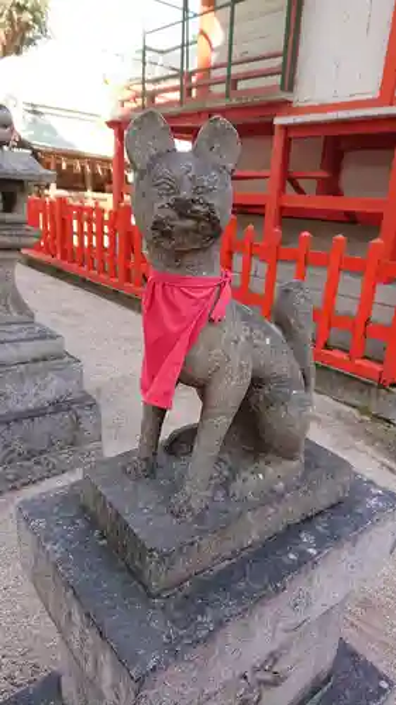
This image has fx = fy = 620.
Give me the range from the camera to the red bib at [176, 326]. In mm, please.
945mm
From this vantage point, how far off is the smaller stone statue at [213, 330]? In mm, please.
964mm
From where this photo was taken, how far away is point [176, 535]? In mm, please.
958mm
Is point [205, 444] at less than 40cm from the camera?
no
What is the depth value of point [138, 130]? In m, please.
0.884m
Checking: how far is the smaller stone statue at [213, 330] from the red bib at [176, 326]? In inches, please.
2.3in
